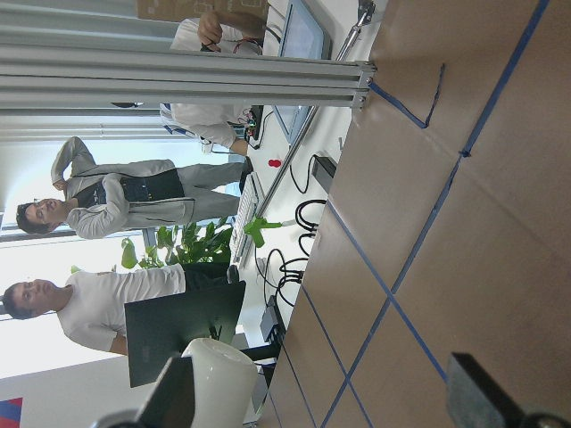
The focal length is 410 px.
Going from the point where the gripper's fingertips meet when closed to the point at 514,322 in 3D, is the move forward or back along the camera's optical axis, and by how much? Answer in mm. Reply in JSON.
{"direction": "forward", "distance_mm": 276}

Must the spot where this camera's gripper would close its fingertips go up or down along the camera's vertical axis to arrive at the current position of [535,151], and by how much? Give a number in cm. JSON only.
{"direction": "up", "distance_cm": 11.8}

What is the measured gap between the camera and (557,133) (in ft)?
1.238

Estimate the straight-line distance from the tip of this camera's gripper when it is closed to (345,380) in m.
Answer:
0.689

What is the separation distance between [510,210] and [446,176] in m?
0.097

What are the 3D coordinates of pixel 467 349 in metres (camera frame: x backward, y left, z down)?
(-0.500, -0.217, 0.163)

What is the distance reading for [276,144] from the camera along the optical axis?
1.207 meters

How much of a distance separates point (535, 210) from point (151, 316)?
3.096ft

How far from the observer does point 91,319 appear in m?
1.635

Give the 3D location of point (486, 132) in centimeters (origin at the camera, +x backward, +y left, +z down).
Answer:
(-44.8, -21.5, -8.8)

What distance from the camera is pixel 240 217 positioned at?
152.5 cm

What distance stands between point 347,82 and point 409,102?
10.0 cm

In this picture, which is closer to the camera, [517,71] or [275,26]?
[517,71]

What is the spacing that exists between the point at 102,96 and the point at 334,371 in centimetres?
64.6

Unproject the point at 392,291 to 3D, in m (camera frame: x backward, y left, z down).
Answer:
(-0.630, -0.159, 0.117)

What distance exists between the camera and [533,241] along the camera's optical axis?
1.339 ft

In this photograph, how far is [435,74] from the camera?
50.8 cm

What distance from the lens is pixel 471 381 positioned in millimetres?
125

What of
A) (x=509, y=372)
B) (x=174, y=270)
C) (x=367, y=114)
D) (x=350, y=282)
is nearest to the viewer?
(x=509, y=372)

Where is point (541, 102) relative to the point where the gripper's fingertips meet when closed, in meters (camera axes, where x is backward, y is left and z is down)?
(-0.229, -0.227, -0.162)

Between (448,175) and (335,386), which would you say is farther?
(335,386)

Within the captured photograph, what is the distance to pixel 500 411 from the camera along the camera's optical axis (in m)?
0.110

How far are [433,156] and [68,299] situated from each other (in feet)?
5.244

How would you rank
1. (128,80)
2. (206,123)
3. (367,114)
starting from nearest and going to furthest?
(128,80)
(367,114)
(206,123)

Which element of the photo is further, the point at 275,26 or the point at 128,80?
the point at 275,26

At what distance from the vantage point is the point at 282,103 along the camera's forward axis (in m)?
0.590

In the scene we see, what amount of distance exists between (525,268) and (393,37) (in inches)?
13.84
